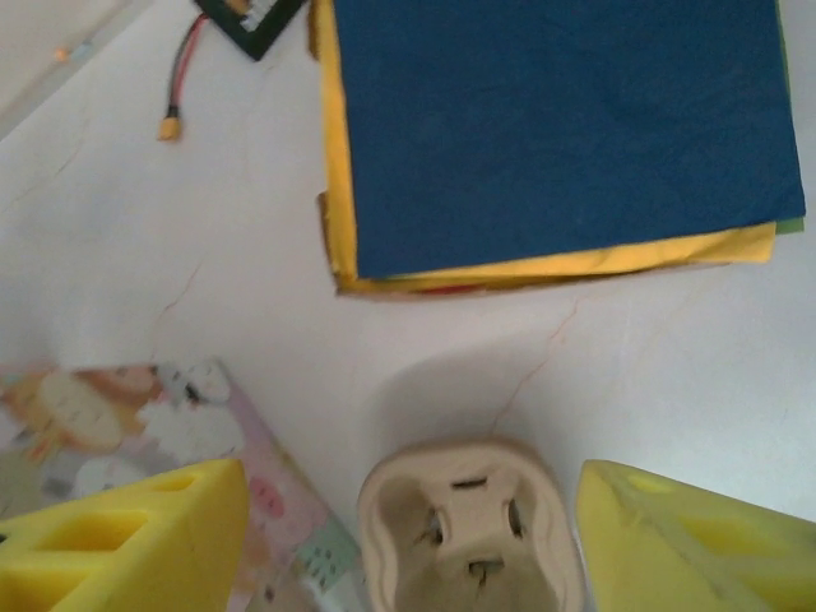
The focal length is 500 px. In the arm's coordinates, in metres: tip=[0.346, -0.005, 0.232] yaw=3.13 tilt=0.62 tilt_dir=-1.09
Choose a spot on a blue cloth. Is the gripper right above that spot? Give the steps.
Blue cloth: pixel (519, 128)
Where the gripper would land: (527, 389)
Gap right in the picture ≈ 0.005 m
Gap up in the picture ≈ 0.128 m
Picture right, in the arm's axes = (cos(yaw), sin(yaw)) = (cos(3.13), sin(3.13)) = (-1.000, 0.012)
Picture up, in the arm's axes = (-sin(yaw), cos(yaw)) = (-0.012, -1.000)
Move = gap right × picture right + gap up × picture up = 0.005 × (-1.000, 0.012) + 0.128 × (-0.012, -1.000) = (-0.007, -0.128) m
Goal = tip + move = (0.346, -0.005) + (-0.007, -0.128) = (0.339, -0.133) m
Distance to move = √((-0.007)² + (-0.128)²) = 0.128 m
Lined up (within 0.02 m)? 0.128 ≥ 0.02, so no
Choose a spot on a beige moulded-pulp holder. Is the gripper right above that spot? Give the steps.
Beige moulded-pulp holder: pixel (466, 532)
Where the gripper would land: (527, 389)
Gap right in the picture ≈ -0.032 m
Gap up in the picture ≈ -0.080 m
Picture right, in the arm's axes = (cos(yaw), sin(yaw)) = (cos(3.13), sin(3.13)) = (-1.000, 0.012)
Picture up, in the arm's axes = (-sin(yaw), cos(yaw)) = (-0.012, -1.000)
Move = gap right × picture right + gap up × picture up = -0.032 × (-1.000, 0.012) + (-0.080) × (-0.012, -1.000) = (0.033, 0.080) m
Goal = tip + move = (0.346, -0.005) + (0.033, 0.080) = (0.379, 0.075) m
Distance to move = √(0.033² + 0.080²) = 0.087 m
Lined up (within 0.02 m)? 0.087 ≥ 0.02, so no
